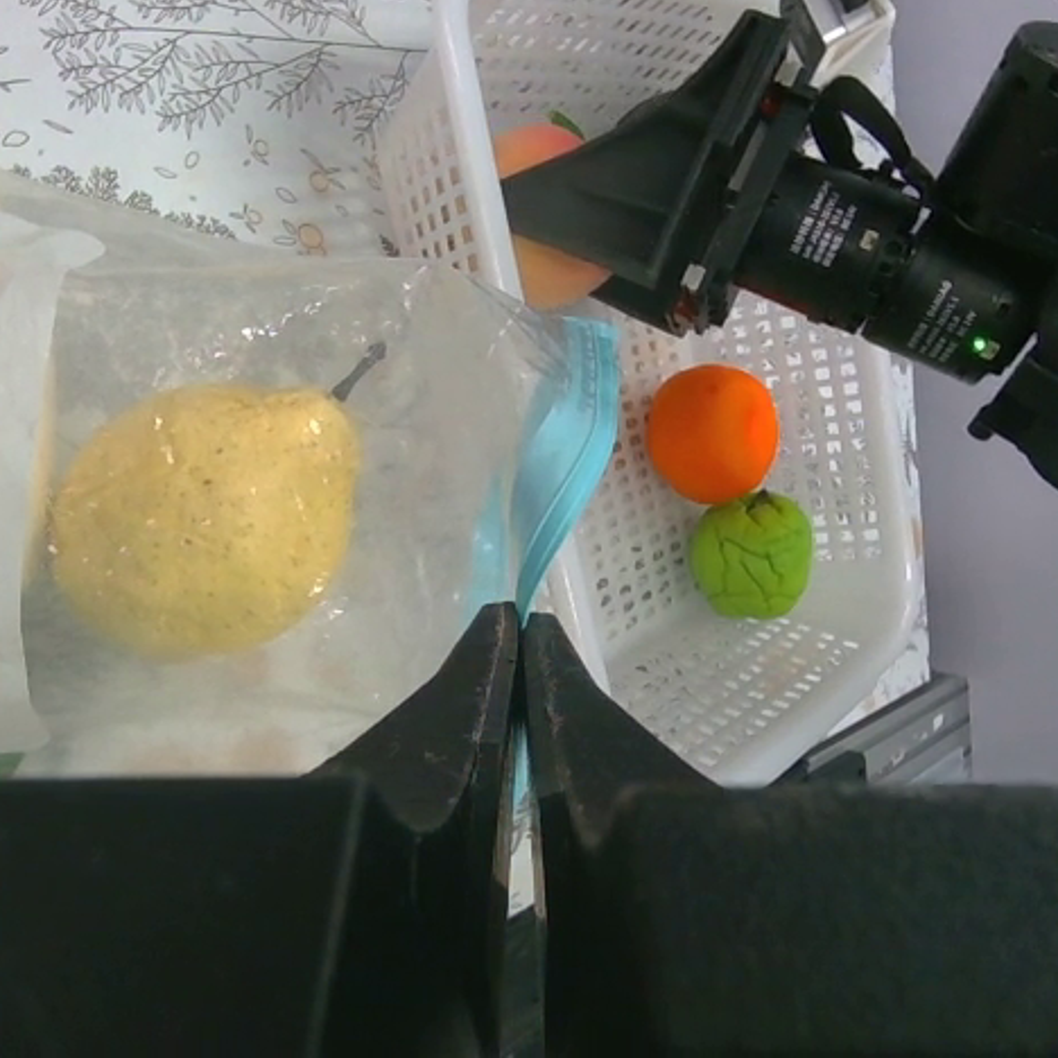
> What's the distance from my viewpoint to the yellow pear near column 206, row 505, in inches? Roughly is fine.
9 in
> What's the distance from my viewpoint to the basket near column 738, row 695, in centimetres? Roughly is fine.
45 cm
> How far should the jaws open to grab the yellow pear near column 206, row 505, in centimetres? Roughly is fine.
8 cm
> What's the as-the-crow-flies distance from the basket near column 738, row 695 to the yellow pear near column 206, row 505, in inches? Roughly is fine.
12 in
